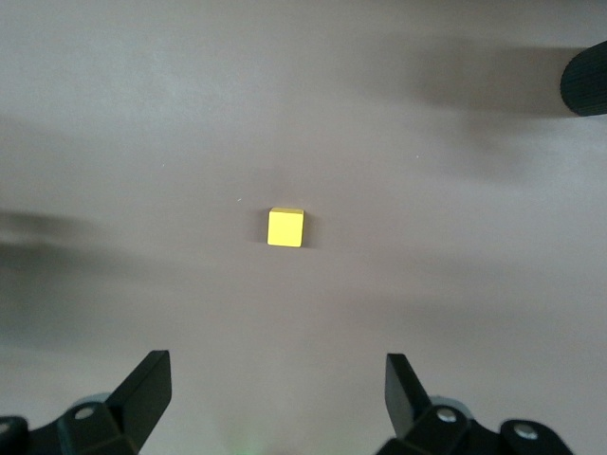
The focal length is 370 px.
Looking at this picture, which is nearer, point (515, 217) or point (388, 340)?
point (515, 217)

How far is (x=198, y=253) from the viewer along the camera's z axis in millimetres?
602

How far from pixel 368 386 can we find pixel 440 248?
0.895 ft

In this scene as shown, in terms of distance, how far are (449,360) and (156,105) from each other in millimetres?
635

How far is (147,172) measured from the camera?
22.72 inches

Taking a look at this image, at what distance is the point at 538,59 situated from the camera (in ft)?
1.733

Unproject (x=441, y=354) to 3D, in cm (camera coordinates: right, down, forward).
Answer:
(23.3, 21.5, 62.8)

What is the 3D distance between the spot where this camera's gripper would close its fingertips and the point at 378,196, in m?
0.444

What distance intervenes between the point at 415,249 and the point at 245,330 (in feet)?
1.038

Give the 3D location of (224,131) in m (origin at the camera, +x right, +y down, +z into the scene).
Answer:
(-0.125, -0.150, 0.561)

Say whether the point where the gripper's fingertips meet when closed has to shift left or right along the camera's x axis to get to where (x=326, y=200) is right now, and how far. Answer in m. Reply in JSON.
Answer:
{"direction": "right", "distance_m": 0.044}

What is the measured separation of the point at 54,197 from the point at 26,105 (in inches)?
5.68

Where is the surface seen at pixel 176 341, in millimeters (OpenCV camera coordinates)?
(-224, 196, 636)

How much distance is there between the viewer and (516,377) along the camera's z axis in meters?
0.633

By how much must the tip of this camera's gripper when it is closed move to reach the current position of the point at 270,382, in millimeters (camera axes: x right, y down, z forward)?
(-51, 212, 483)

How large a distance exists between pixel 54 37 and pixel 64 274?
371 millimetres

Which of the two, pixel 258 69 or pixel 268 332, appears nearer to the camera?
pixel 258 69

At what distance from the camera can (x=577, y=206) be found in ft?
1.871

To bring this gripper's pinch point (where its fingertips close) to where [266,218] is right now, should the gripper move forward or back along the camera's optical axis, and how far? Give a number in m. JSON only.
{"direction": "forward", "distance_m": 0.424}

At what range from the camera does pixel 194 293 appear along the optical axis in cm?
61.7

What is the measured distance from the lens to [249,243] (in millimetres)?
596

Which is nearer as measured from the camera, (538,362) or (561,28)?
(561,28)

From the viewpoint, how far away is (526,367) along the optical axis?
0.628m

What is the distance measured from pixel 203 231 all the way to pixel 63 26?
36.4 cm

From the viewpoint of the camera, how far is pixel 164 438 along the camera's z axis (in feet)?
2.224
